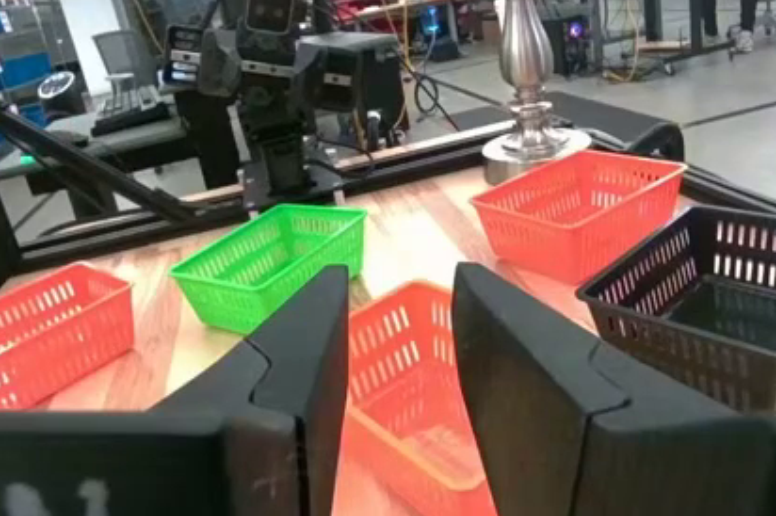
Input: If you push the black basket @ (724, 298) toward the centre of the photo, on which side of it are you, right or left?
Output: Right.
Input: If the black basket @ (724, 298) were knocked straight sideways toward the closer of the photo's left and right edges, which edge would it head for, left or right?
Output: Right.
